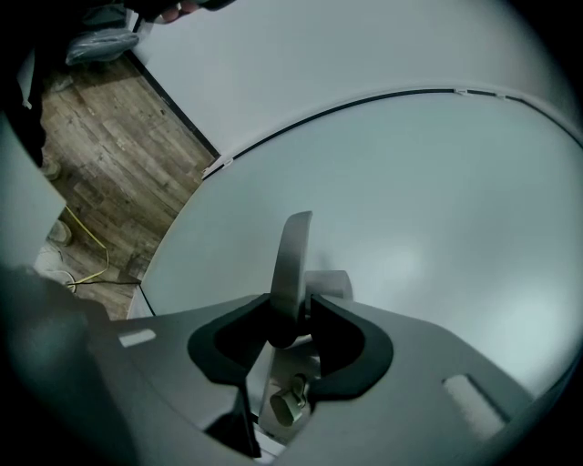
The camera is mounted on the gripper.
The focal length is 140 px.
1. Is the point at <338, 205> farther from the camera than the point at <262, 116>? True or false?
false
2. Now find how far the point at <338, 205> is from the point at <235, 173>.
approx 50.8 cm
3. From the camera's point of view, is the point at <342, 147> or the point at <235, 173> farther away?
Looks like the point at <235, 173>.
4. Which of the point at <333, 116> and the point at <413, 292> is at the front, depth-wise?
The point at <413, 292> is nearer.
